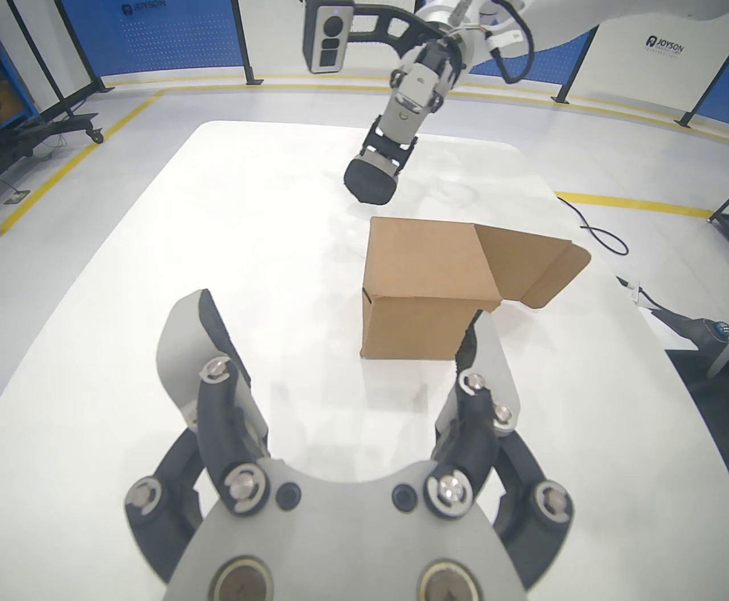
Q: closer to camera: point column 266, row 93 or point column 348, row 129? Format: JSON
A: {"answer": "point column 348, row 129"}
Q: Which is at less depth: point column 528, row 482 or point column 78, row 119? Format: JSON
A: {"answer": "point column 528, row 482"}
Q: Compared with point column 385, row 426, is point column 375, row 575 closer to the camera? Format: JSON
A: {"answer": true}
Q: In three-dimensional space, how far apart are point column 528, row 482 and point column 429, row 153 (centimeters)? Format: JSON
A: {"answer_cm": 49.8}
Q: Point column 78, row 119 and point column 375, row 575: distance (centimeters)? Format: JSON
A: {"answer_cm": 272.1}
